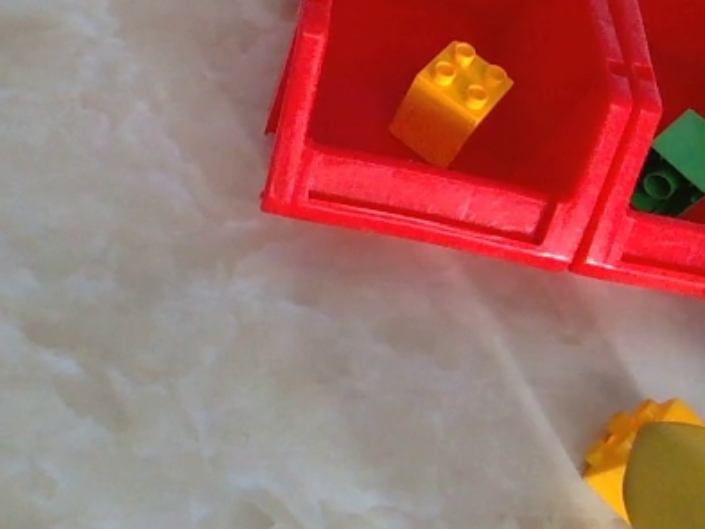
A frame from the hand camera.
Prompt: Is moving left what the yellow brick at (607, 461) must do to come in line with the stationary gripper? Answer yes or no.
Response: Yes

Prompt: Which direction, right or left, gets the yellow brick at (607, 461) over to the yellow lego at (458, 88)?
Response: left

Prompt: Would shifting the green lego at (689, 160) to the right be the way to align it with the stationary gripper? Answer yes or no.
Response: No

Prompt: If the yellow lego at (458, 88) were slid to the yellow brick at (607, 461), which way would it move in the image, down or up?
Response: down

